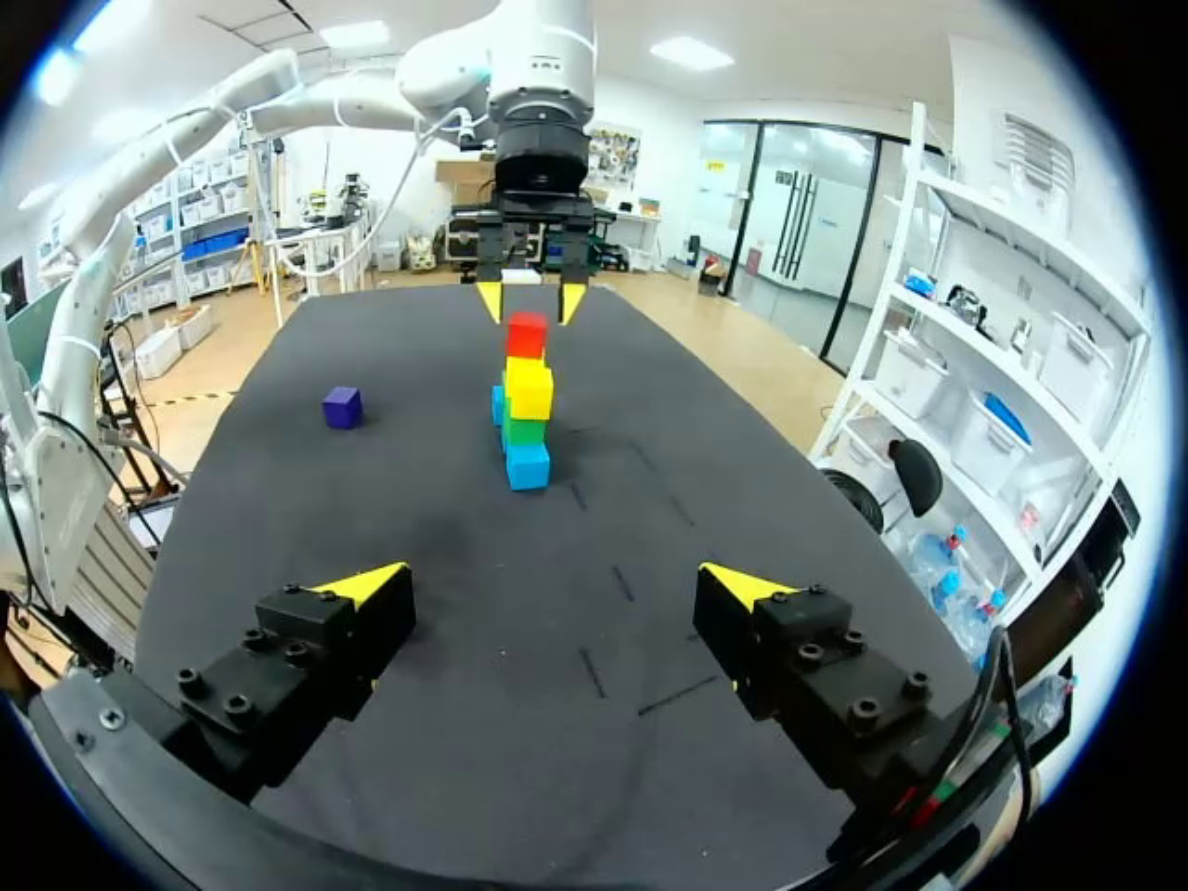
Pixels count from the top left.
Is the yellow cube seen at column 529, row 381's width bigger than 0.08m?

Nope.

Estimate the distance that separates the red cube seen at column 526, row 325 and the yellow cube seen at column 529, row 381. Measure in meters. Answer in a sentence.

Going straight from the red cube seen at column 526, row 325 to the yellow cube seen at column 529, row 381 covers 0.050m.

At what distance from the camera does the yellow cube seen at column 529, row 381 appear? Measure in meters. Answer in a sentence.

The yellow cube seen at column 529, row 381 is at a depth of 0.291m.

